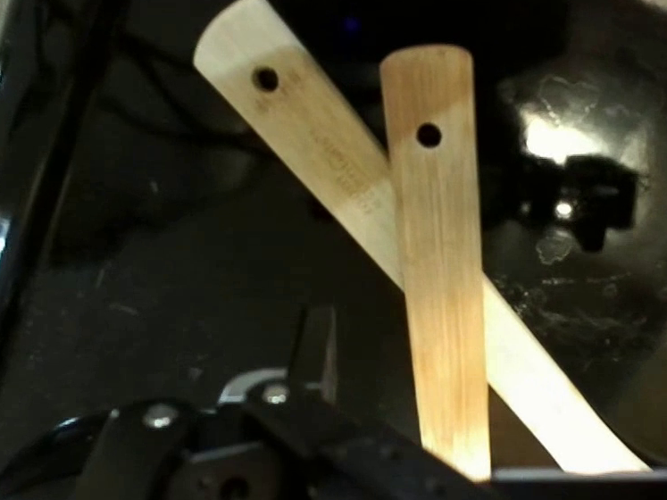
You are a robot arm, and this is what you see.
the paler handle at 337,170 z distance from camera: 192 mm
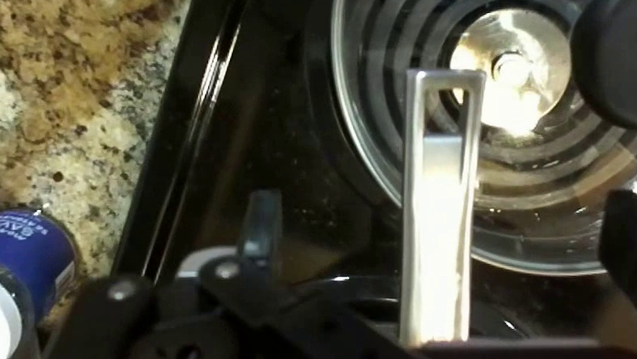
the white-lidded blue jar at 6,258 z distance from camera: 323 mm
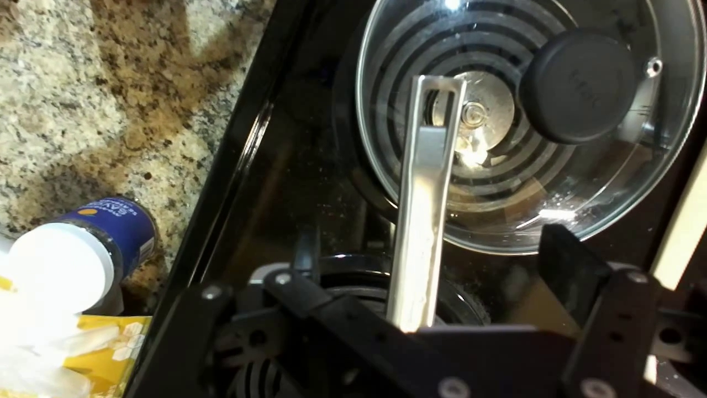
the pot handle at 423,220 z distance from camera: 179 mm
